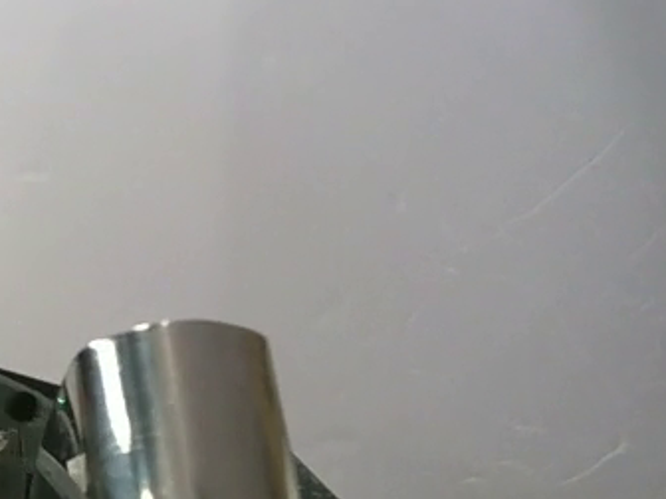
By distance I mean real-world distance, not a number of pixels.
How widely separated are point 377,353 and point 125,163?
0.895 ft

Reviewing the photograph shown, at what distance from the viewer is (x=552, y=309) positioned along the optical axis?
0.748 meters

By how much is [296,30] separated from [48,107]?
8.80 inches

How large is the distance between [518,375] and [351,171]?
220 mm

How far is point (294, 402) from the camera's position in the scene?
746mm

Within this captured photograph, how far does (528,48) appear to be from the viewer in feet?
2.448

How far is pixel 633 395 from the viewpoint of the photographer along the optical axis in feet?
2.460

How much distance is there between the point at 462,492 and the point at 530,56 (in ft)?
1.188

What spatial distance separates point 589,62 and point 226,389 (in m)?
0.694

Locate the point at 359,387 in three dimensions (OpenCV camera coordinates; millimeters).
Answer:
(21, 119, 747)

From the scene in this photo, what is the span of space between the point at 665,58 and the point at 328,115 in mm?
262

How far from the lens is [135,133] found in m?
0.745

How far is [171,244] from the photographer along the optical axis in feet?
2.448

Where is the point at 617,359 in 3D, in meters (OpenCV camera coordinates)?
(0.228, 0.092, 0.749)

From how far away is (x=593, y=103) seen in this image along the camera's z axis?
74.7cm

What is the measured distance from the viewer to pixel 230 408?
0.103m

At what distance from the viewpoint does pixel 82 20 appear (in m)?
0.745

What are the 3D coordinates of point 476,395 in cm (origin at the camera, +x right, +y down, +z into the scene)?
(11.8, 12.4, 74.8)
